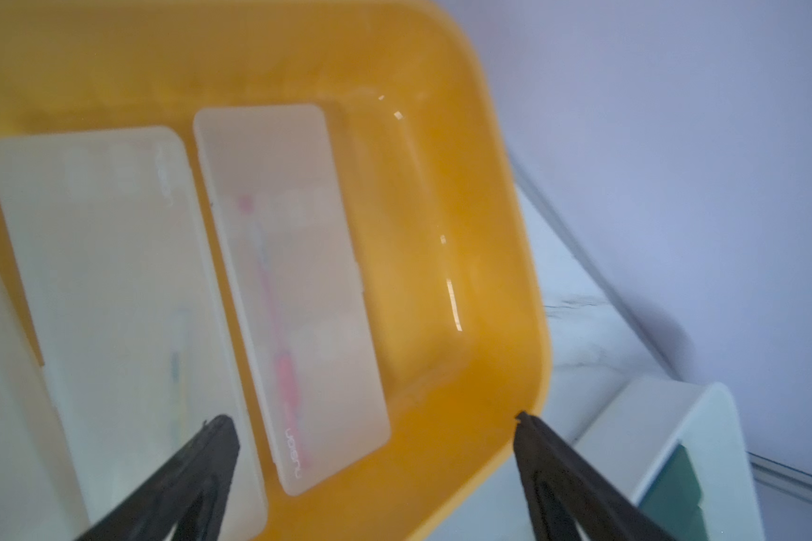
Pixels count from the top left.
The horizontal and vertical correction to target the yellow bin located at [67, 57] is 11.9 cm left and 9.6 cm up.
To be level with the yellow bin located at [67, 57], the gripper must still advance 7.6 cm.
